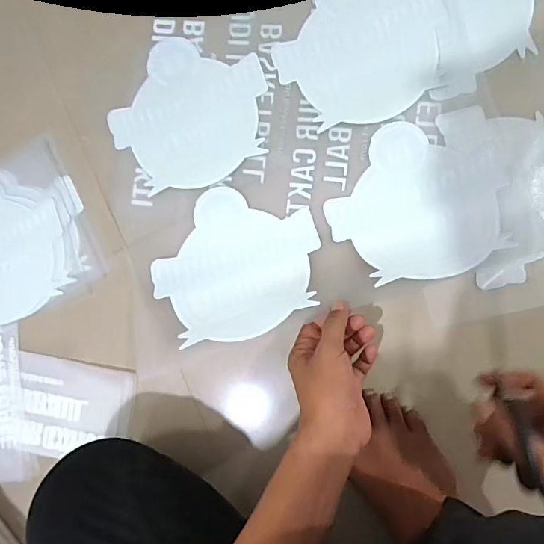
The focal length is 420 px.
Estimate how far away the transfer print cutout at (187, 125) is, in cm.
52.6
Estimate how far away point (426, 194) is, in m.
0.46
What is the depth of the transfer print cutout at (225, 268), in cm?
50.2
